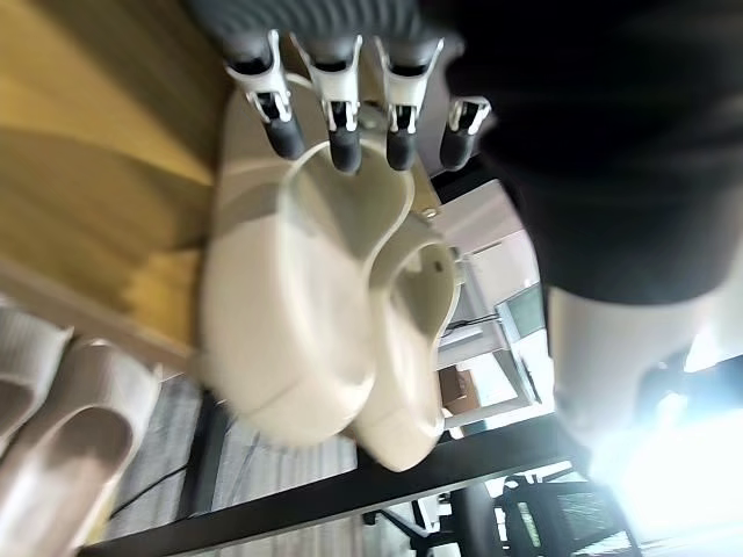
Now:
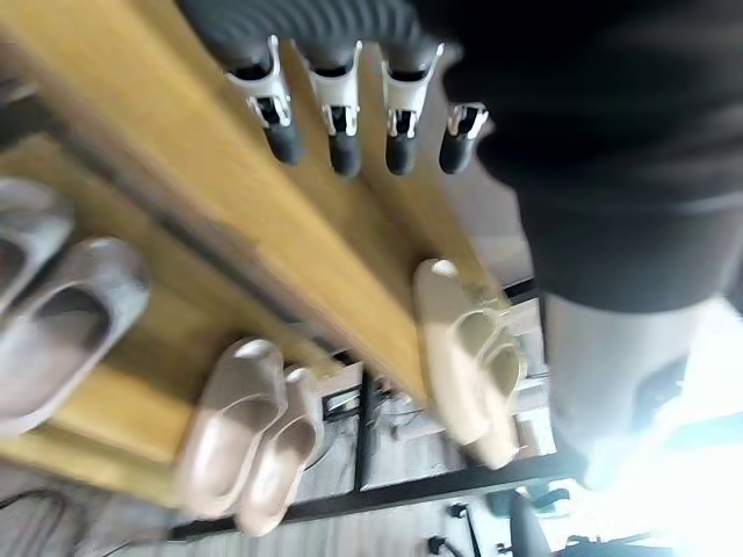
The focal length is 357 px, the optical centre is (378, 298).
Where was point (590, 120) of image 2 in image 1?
on the gripper
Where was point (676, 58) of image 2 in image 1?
on the gripper
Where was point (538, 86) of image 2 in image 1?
on the gripper
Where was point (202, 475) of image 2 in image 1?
out of view
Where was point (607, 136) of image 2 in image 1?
on the gripper
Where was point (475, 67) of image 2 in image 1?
on the gripper
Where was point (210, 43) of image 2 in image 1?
on the gripper
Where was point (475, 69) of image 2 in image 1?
on the gripper
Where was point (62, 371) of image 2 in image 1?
out of view
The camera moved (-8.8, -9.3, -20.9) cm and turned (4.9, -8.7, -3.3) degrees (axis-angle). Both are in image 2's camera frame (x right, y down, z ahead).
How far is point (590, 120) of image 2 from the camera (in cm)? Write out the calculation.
In image 1: it moves with the camera, so can't triangulate
Estimated depth ~ 5.2 cm
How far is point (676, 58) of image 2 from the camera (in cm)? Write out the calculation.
In image 1: it moves with the camera, so can't triangulate
Estimated depth ~ 4.3 cm
